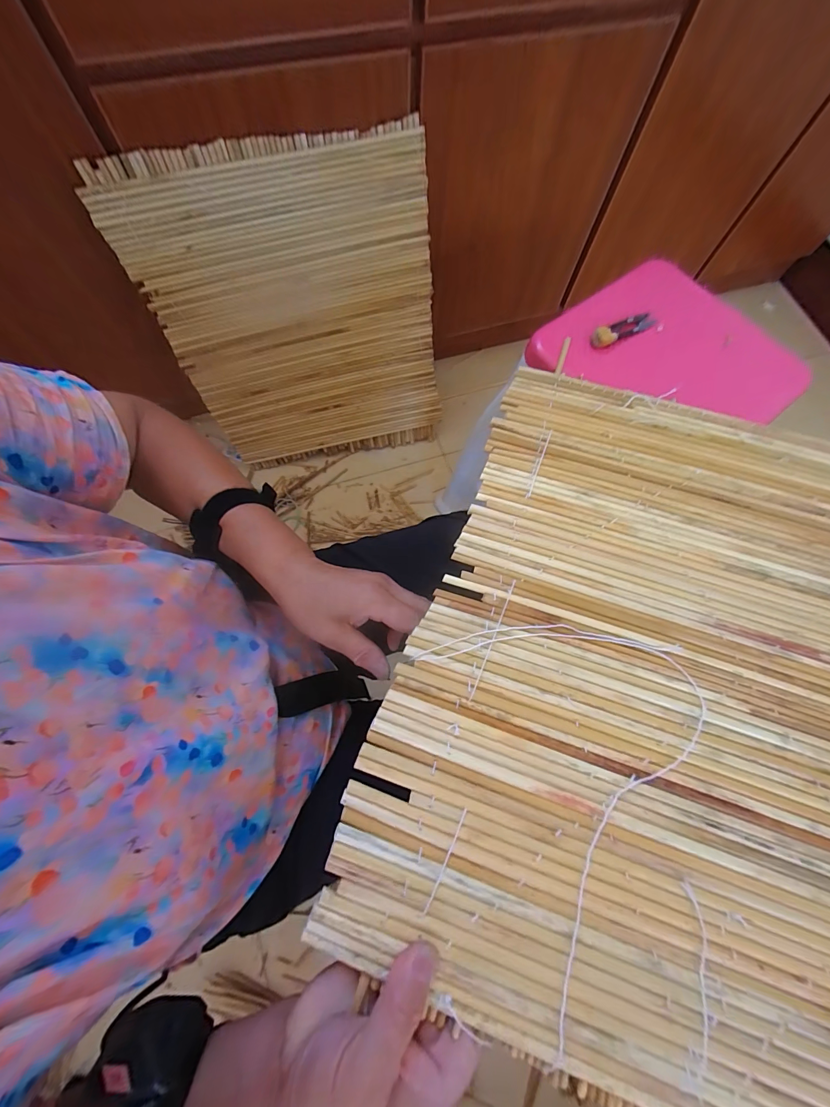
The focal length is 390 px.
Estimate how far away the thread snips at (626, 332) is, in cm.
47.1
